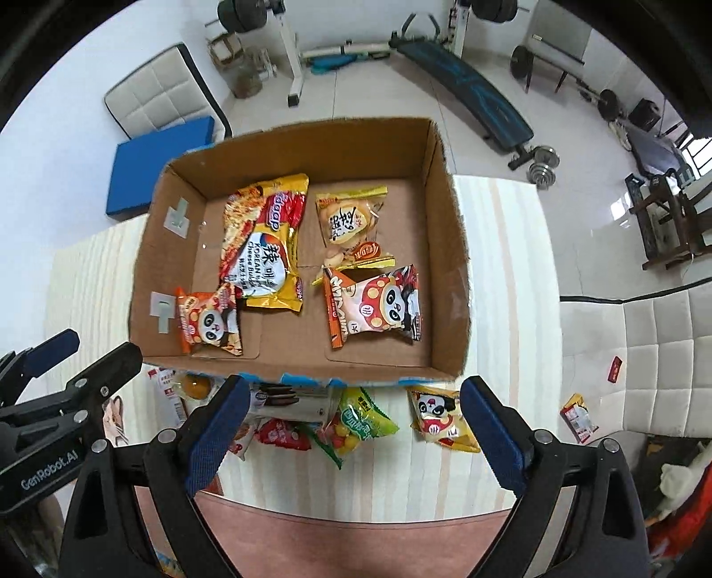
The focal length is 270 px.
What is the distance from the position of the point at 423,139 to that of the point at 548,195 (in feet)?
4.04

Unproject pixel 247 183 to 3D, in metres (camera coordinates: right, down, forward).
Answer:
(-0.144, -0.161, 0.328)

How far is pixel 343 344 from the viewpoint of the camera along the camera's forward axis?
0.30 metres

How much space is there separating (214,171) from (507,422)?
383mm

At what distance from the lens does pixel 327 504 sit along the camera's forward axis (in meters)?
0.28

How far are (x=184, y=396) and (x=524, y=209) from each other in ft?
1.79

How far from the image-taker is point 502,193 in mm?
318

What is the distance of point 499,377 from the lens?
0.934ft

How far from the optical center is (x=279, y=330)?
311 mm

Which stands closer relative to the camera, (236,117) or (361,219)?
(361,219)

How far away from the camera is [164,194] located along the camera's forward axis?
0.885 feet

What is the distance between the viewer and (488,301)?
300 millimetres

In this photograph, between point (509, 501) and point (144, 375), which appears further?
point (144, 375)

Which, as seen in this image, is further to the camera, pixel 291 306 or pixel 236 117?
pixel 236 117

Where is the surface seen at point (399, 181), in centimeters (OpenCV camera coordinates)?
(5.8, -15.5, 32.4)

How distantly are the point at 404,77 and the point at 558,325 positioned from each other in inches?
67.50

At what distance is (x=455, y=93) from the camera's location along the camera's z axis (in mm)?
999

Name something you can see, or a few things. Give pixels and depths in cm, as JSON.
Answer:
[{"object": "cookie pack", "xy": [285, 396], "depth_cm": 27.2}, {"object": "yellow biscuit bag", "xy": [351, 227], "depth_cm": 28.3}, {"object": "large noodle pack", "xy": [267, 245], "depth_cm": 29.3}, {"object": "yellow panda bag", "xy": [438, 418], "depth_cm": 25.4}, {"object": "green candy bag", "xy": [360, 420], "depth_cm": 26.8}, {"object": "open cardboard box", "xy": [454, 266], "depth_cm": 22.2}]
